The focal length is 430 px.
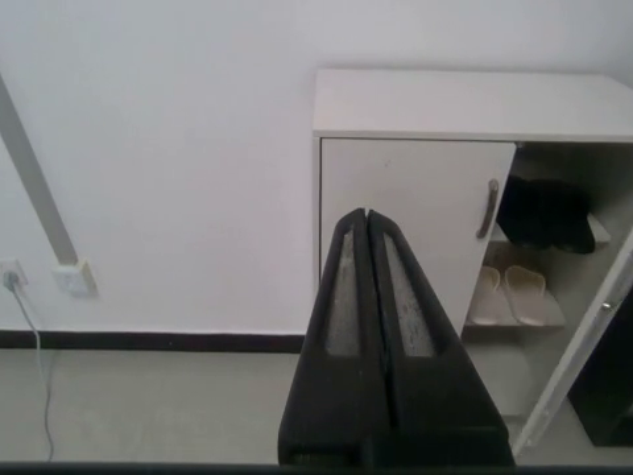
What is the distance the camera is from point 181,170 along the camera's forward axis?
0.784m

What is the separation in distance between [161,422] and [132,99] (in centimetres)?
67.0

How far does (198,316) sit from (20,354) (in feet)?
1.529

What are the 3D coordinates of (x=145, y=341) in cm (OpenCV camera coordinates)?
(-40.7, 24.8, 103.7)

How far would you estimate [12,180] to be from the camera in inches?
31.53

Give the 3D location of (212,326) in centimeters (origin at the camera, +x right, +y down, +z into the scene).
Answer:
(-24.3, 21.0, 101.9)

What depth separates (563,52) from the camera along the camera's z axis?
0.658m

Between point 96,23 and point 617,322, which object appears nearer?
point 96,23

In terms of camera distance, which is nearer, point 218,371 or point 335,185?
point 335,185

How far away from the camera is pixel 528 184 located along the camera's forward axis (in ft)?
2.322

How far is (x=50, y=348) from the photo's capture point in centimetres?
106.3

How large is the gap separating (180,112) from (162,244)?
28.5 cm

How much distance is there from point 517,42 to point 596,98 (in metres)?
0.154

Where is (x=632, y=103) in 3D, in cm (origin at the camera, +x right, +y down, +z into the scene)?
(42.3, -17.9, 55.8)

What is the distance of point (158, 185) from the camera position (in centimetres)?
80.1

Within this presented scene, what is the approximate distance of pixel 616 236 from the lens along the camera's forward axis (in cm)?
62.4

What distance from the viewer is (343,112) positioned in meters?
0.498

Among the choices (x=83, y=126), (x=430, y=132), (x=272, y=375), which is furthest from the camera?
(x=272, y=375)

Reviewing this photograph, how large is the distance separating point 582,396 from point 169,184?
956 millimetres

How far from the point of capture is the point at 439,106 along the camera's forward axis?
0.527m

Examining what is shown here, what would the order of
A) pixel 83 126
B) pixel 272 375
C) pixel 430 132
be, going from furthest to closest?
pixel 272 375
pixel 83 126
pixel 430 132

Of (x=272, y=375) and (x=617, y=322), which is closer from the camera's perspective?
(x=617, y=322)

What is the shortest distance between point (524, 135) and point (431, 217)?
0.451 feet
